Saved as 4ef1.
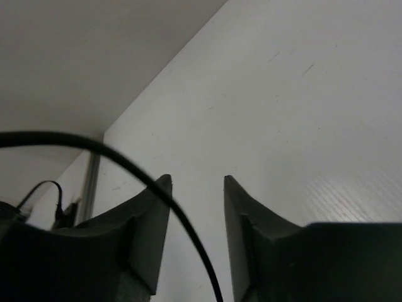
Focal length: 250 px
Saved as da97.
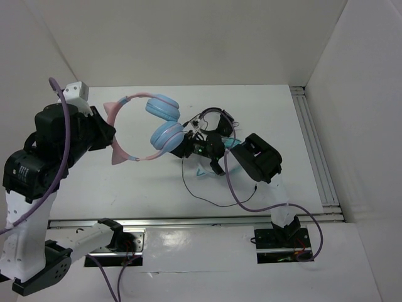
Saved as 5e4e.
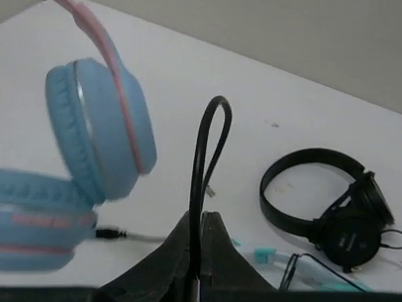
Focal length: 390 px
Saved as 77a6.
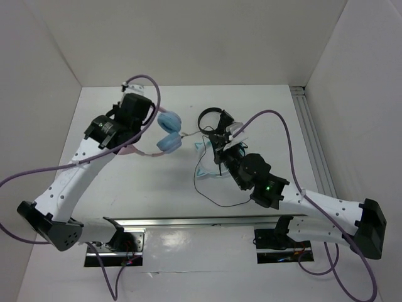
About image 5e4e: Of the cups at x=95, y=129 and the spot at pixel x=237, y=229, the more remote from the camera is the spot at pixel x=237, y=229.
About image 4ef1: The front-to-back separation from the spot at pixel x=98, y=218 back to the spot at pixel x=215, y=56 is 13.0 inches.
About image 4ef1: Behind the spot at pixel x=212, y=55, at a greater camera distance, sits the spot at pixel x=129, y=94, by 6.6 inches.
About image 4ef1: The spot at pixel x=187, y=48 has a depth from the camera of 20.9 inches.
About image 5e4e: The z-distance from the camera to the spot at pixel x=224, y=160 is 21.9 inches.
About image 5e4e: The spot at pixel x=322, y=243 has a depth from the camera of 17.0 inches.
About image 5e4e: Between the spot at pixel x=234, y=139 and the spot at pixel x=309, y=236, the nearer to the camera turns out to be the spot at pixel x=309, y=236.
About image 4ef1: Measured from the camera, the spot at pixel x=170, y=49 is 21.8 inches away.
